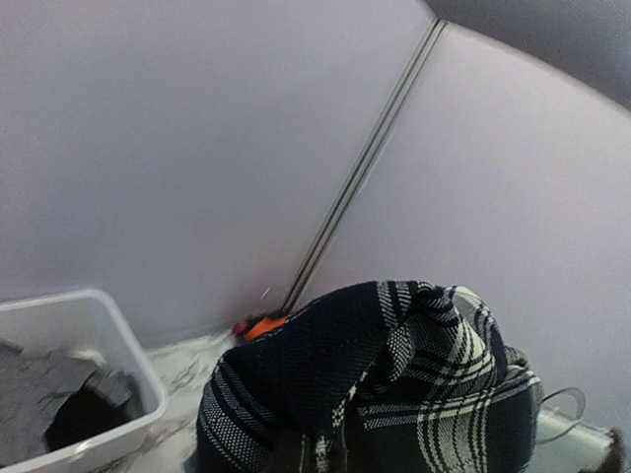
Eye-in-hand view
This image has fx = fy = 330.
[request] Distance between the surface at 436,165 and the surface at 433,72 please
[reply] 240 millimeters.
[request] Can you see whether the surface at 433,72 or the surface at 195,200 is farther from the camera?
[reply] The surface at 433,72.
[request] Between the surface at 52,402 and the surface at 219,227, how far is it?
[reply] 459 millimeters.
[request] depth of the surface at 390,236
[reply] 815 millimeters.
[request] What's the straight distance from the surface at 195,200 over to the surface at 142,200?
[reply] 105 millimeters.
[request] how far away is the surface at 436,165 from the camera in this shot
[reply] 735 millimeters.
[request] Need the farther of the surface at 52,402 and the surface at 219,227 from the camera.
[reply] The surface at 219,227.
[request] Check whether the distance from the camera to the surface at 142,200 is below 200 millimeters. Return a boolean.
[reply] False
